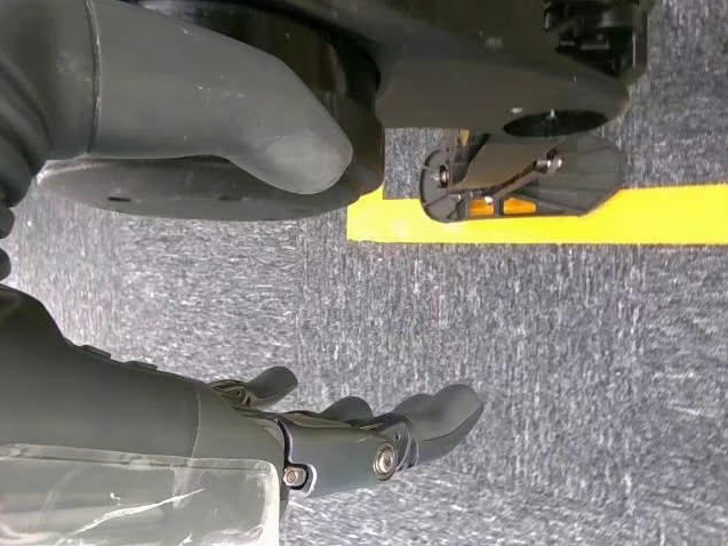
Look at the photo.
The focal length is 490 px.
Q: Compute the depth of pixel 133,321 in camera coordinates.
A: 131.6 cm.
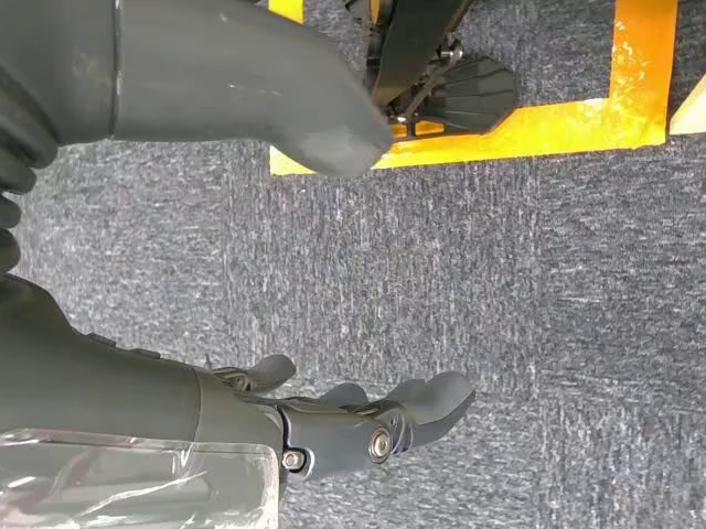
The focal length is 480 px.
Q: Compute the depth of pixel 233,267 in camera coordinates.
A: 98.9 cm.
